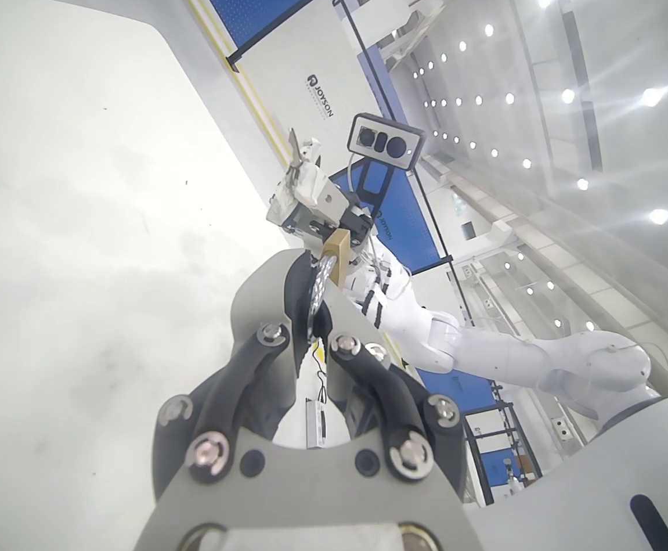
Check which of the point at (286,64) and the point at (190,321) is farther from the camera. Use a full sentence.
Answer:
Comparing the point at (286,64) with the point at (190,321), the object at greater depth is the point at (286,64).
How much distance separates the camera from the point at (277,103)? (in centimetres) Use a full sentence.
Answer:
Seen from the camera, the point at (277,103) lies at a depth of 289 centimeters.
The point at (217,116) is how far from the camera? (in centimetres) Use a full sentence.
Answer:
The estimated depth of the point at (217,116) from the camera is 220 centimeters.
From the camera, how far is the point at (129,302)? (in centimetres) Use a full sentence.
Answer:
The distance between the lens and the point at (129,302) is 27 centimeters.
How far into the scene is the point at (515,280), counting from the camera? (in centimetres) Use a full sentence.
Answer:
The distance between the lens and the point at (515,280) is 601 centimeters.
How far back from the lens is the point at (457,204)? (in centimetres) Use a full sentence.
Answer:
The picture puts the point at (457,204) at a depth of 625 centimeters.
